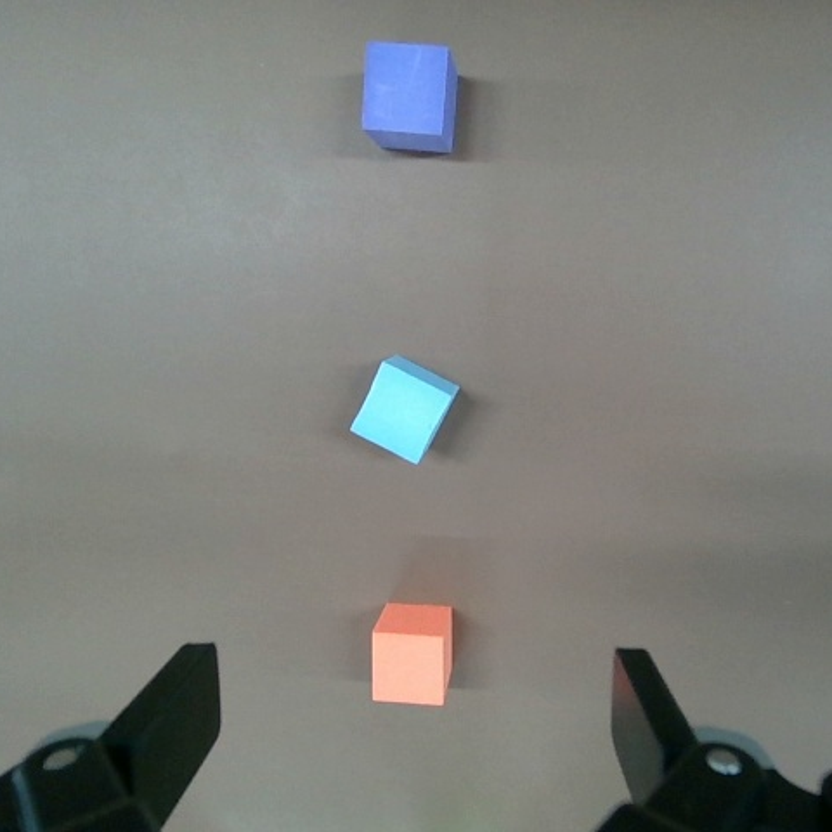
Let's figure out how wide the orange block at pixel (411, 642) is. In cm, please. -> ~6.5 cm
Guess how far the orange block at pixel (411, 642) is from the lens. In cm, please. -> ~55.1 cm
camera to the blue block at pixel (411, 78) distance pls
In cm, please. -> ~47.4 cm
